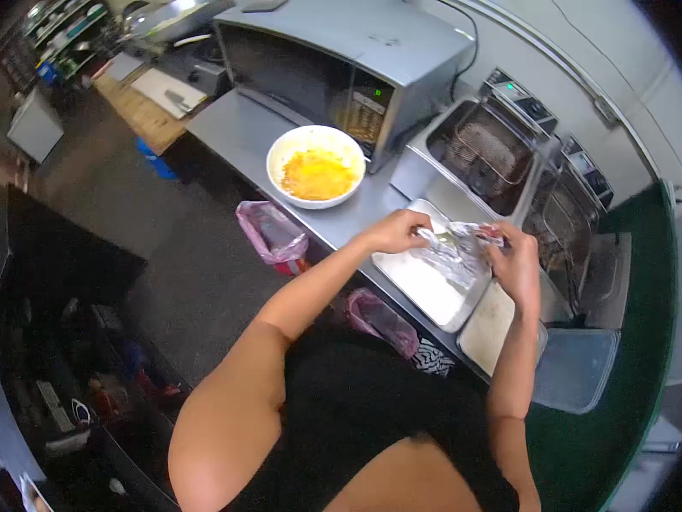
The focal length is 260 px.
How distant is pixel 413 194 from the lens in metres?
0.600

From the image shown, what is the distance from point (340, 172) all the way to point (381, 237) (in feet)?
0.876

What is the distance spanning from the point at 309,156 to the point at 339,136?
0.088 metres

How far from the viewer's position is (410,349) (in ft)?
2.277

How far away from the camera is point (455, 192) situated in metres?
0.590

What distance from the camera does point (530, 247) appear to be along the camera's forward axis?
267 mm

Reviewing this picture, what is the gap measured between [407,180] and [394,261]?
0.216 meters

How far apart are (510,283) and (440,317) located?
10.19 inches

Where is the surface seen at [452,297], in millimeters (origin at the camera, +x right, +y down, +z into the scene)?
(249, 89, 541)

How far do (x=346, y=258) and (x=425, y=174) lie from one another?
35.8 cm

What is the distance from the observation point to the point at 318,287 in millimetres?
363

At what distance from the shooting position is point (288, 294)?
35.3 centimetres

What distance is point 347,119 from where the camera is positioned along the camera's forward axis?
0.503m

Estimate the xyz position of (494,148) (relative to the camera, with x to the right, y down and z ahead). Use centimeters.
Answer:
(40.4, -28.2, 56.0)

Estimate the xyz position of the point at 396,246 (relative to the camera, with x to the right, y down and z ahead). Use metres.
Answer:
(0.085, -0.015, 0.395)

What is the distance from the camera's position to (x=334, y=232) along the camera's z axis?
575 millimetres

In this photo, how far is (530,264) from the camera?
26.5 cm

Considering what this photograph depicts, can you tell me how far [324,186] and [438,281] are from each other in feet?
1.075
